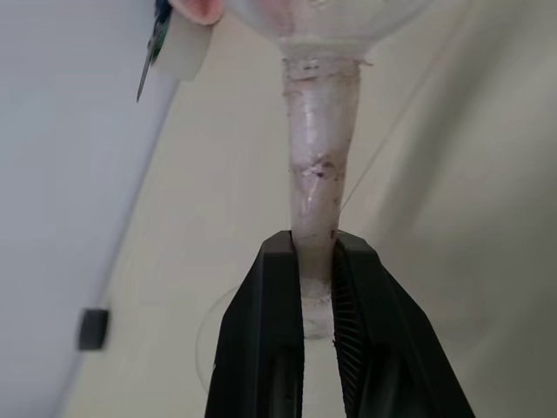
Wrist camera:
1. What is the distance between the spot at [333, 264] and the spot at [464, 118], measured point to point in mm?
70 millimetres
2. So which is further, the spot at [115, 222] or the spot at [138, 96]?
the spot at [115, 222]
3. How far away from the viewer does the spot at [457, 151] sit in mm?
112 millimetres
4. Estimate depth: the spot at [333, 264]. (Unit: mm)
85 millimetres
5. Depth estimate for the spot at [140, 214], please. (Unit: mm)
522 millimetres
